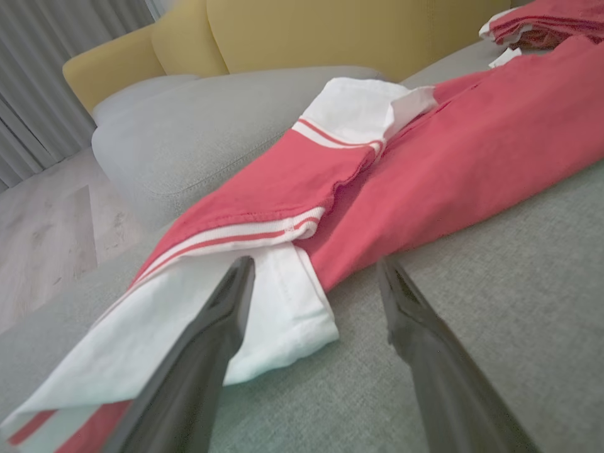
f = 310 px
the depth at the surface at (x=558, y=345)?
Options: 0.164m | 0.103m | 0.261m
0.103m
Between the surface at (x=259, y=31) and the surface at (x=488, y=172), which is further from where the shot was taken?
Options: the surface at (x=488, y=172) | the surface at (x=259, y=31)
the surface at (x=259, y=31)
Please report the distance between the lens and the surface at (x=152, y=20).
Options: 5.214m | 2.936m | 9.258m
2.936m
Check which of the surface at (x=58, y=145) and the surface at (x=262, y=389) is farther from the camera.
Options: the surface at (x=262, y=389) | the surface at (x=58, y=145)
the surface at (x=58, y=145)
Guess how far the surface at (x=543, y=222) is from the lens.
Options: 0.144m | 0.096m
0.144m
Measure the surface at (x=58, y=145) to the surface at (x=488, y=172), straight line.
Options: 1.218m | 2.108m | 3.648m
3.648m
